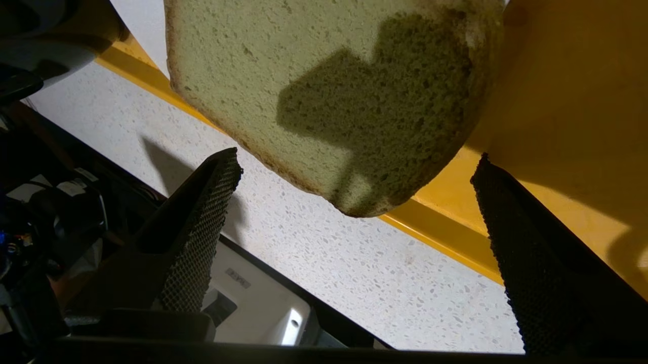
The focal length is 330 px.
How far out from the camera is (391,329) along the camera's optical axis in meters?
0.260

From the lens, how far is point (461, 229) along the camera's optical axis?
15.4 cm

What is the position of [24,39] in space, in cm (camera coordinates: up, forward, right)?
(7.2, 16.4, -15.3)

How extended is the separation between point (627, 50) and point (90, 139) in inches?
19.72

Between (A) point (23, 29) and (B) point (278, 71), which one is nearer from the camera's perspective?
(B) point (278, 71)

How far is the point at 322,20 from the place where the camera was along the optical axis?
99mm

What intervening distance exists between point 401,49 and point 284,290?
1.279 feet

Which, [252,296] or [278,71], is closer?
[278,71]

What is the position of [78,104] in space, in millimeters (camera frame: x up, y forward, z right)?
(86, 357, -275)

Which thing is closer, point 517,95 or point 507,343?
point 517,95

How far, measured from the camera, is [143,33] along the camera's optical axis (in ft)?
0.569

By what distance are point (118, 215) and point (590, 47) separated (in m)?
0.670

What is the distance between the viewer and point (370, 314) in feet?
0.868

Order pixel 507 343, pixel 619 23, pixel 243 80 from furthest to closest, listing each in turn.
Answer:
pixel 507 343 > pixel 243 80 > pixel 619 23

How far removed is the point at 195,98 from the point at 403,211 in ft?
0.383

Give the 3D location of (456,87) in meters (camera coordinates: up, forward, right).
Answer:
(0.025, 0.086, 0.035)

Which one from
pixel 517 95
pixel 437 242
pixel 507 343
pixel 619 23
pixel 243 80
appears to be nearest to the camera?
pixel 619 23

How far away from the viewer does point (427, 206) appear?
0.160 m

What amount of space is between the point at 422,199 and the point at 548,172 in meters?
0.055

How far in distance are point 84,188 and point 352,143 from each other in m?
0.599

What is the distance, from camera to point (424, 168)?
105mm

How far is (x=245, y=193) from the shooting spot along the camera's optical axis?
263mm

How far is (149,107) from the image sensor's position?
10.56 inches
